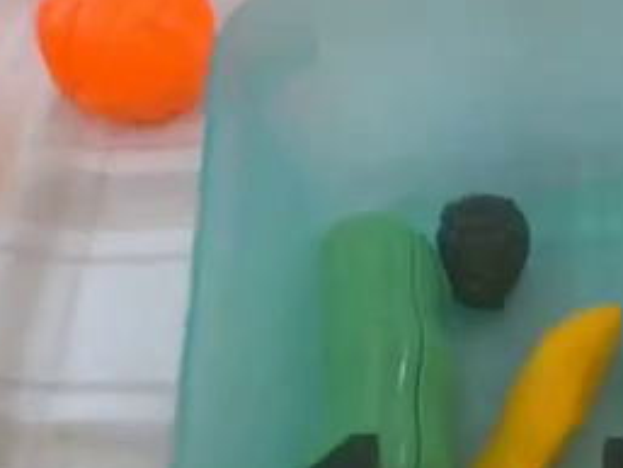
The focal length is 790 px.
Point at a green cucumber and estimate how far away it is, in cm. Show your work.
Position in the image: (381, 272)
Opposite edges: (329, 397), (450, 392)
Span in pixels = √((450 − 329)² + (397 − 392)²) = 121 px
Actual span ≈ 2.6 cm
Distance from the camera = focal length × actual span ÷ span in pixels = 790 × 2.6 ÷ 121 = 17.0 cm
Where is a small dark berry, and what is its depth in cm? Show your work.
Position in the image: (483, 231)
Opposite edges: (483, 195), (483, 309)
Span in pixels = 309 − 195 = 114 px
Actual span ≈ 2.7 cm
Distance from the camera = focal length × actual span ÷ span in pixels = 790 × 2.7 ÷ 114 = 18.7 cm
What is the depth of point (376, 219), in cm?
18.8
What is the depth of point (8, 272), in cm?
22.0
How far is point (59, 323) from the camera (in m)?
0.215
